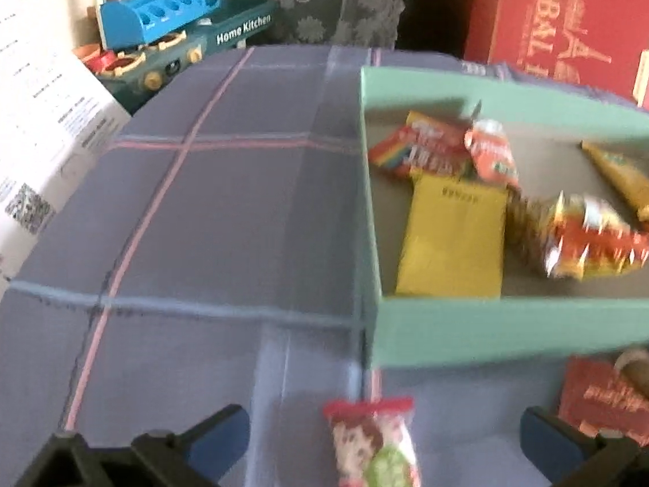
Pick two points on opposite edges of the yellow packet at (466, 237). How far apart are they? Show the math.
Actual span: about 5.9 cm
Endpoints: (405, 233), (503, 240)
Apparent span = sqrt((503 - 405)^2 + (240 - 233)^2) = 98 px
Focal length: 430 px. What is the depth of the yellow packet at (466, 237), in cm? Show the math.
Distance = focal length * actual span / apparent span = 430 * 5.9 / 98 = 25.9 cm
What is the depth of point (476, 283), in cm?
23.0
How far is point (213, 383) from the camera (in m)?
0.20
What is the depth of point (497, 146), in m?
0.30
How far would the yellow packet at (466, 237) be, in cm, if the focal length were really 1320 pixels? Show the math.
Distance = focal length * actual span / apparent span = 1320 * 5.9 / 98 = 79.5 cm
